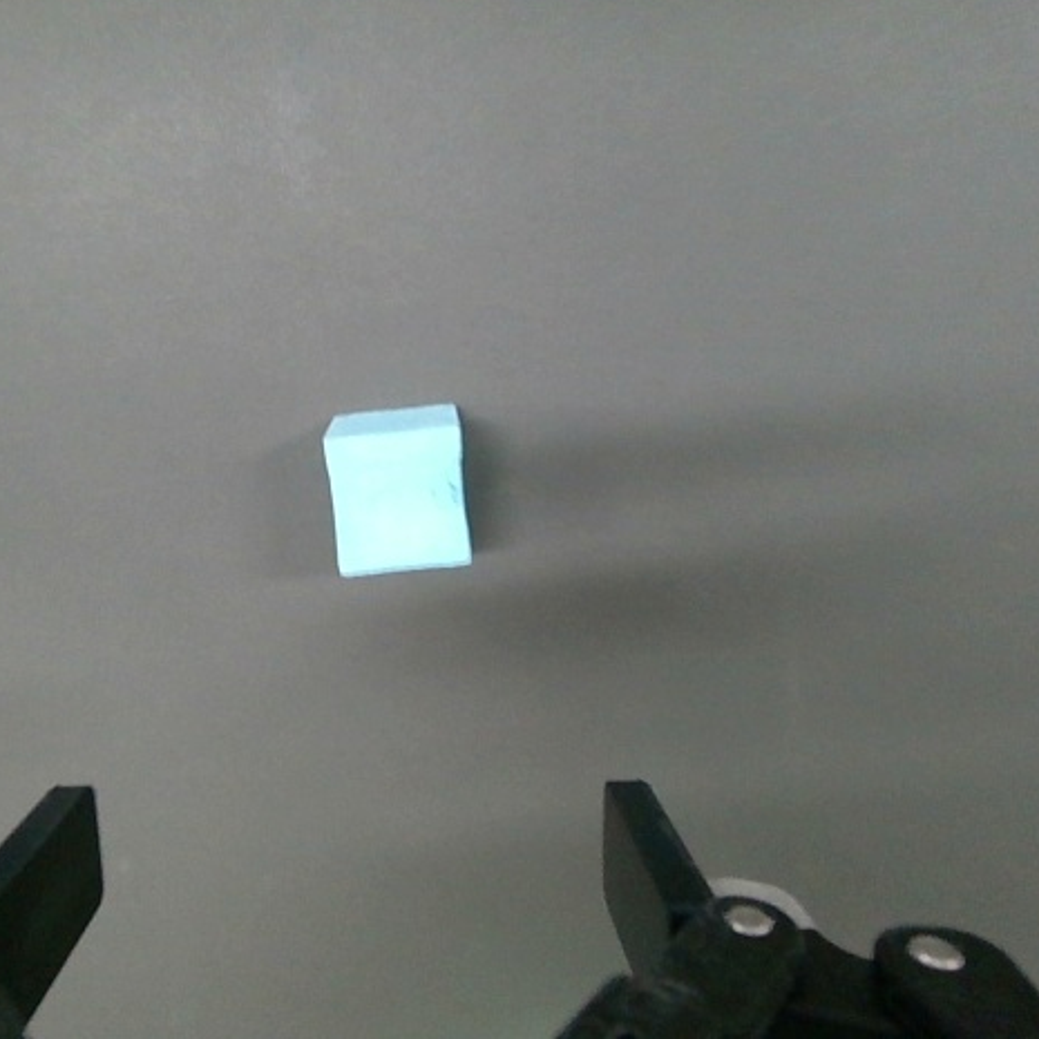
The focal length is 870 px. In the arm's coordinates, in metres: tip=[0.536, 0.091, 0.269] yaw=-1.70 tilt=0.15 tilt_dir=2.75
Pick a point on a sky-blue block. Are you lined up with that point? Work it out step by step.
Sky-blue block: pixel (394, 459)
Going straight down, the gripper lands at: (404, 542)
Offset right in the image ≈ -0.004 m
Offset up in the image ≈ 0.036 m
Image right, in the arm's axes = (cos(yaw), sin(yaw)) = (cos(-1.70), sin(-1.70)) = (-0.129, -0.992)
Image up, in the arm's axes = (-sin(yaw), cos(yaw)) = (0.992, -0.129)
Move = offset right × image right + offset up × image up = -0.004 × (-0.129, -0.992) + 0.036 × (0.992, -0.129) = (0.036, -0.001) m
New position = tip + move = (0.536, 0.091) + (0.036, -0.001) = (0.572, 0.090) m
Distance to move = √(0.036² + (-0.001)²) = 0.036 m
Lined up (within 0.02 m)? 0.036 ≥ 0.02, so no
